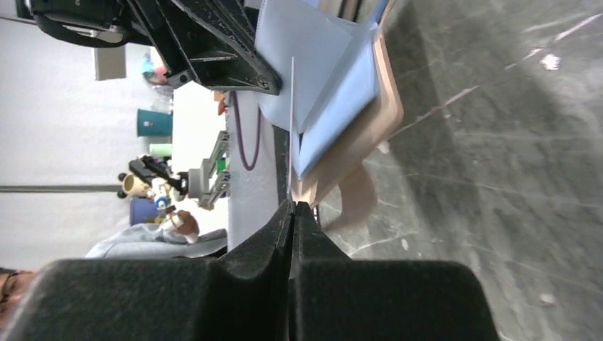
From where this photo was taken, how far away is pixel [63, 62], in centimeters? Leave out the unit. 258.3
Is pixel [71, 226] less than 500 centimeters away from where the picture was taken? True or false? true
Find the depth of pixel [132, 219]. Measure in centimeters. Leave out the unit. 243.6
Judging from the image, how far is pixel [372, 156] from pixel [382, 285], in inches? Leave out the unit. 9.6
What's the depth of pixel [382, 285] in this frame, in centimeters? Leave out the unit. 3.1
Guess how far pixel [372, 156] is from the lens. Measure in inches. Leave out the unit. 10.6
